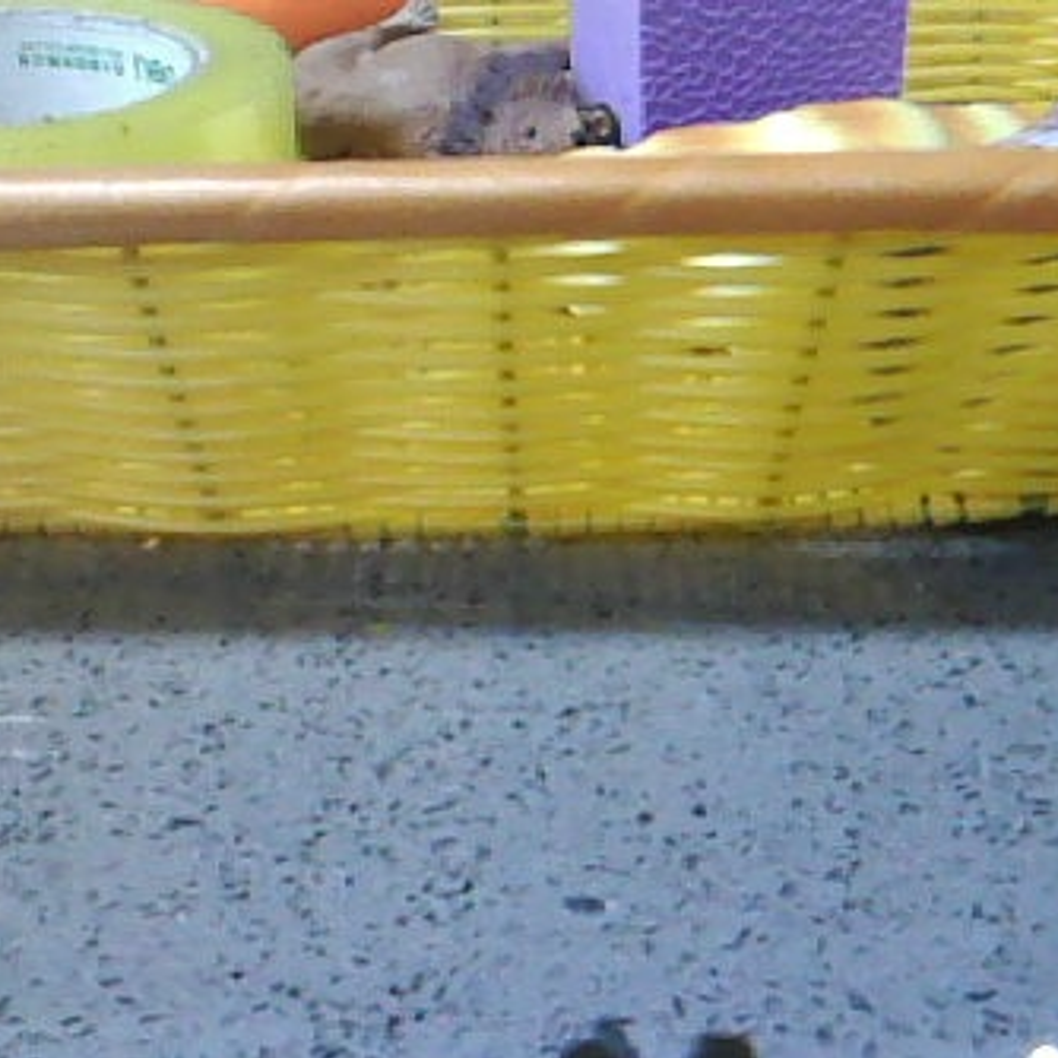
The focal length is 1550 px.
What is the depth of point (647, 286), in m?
0.20
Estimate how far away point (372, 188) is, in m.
0.19
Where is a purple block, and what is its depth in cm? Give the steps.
Pixel: (663, 61)
Opposite edges: (574, 71), (904, 71)
Apparent size = 904 - 574 = 330 px
Actual size ~ 7.5 cm
Distance = focal length * actual size / apparent size = 1550 * 7.5 / 330 = 35.2 cm
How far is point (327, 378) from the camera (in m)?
0.21
